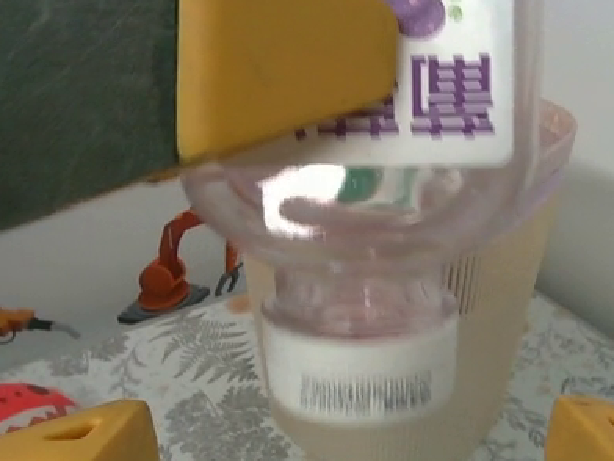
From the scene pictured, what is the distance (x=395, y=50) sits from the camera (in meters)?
0.10

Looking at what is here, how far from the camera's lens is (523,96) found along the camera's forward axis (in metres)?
0.10

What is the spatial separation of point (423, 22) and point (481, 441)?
551mm

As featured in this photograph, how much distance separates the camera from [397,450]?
1.628 ft

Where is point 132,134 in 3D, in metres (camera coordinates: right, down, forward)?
(-0.022, -0.012, 0.081)

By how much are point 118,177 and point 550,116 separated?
487 millimetres

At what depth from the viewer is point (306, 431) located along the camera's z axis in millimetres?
566

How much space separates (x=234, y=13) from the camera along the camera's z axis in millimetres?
80

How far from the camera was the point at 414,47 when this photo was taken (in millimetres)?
101

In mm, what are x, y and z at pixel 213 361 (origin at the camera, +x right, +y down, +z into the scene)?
(-102, 144, 695)

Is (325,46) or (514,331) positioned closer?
(325,46)

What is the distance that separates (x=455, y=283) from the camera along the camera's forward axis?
1.368 feet

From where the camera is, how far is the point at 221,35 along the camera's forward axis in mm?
79

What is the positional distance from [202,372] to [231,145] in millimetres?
624

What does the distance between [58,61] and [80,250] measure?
72.0cm

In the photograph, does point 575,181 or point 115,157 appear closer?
point 115,157

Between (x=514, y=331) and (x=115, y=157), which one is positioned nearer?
(x=115, y=157)
